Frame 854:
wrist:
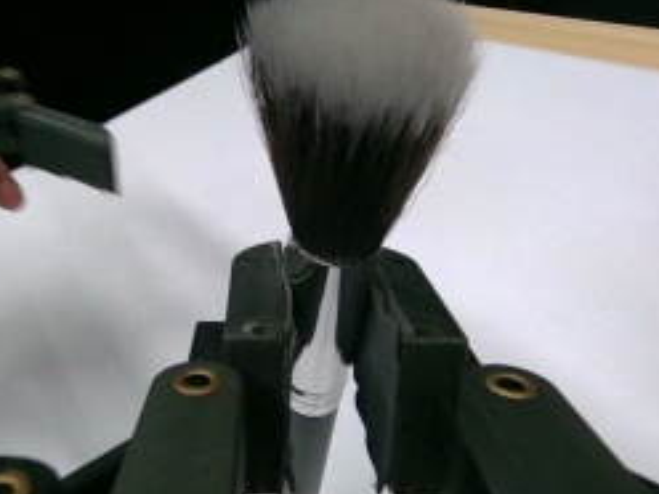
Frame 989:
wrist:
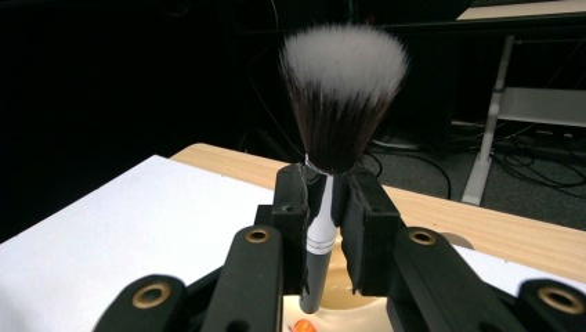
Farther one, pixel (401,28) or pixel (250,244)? pixel (401,28)
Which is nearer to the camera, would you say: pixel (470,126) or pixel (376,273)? pixel (376,273)
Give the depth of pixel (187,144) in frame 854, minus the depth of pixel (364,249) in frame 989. 35.9 cm
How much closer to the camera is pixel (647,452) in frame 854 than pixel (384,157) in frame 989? 155.7 cm
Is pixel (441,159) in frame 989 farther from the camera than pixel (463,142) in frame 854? yes
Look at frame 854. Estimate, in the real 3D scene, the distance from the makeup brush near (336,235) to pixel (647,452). 17.4 cm
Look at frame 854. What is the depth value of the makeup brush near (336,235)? 7.9 cm
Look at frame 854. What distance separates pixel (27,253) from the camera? 36.3 cm
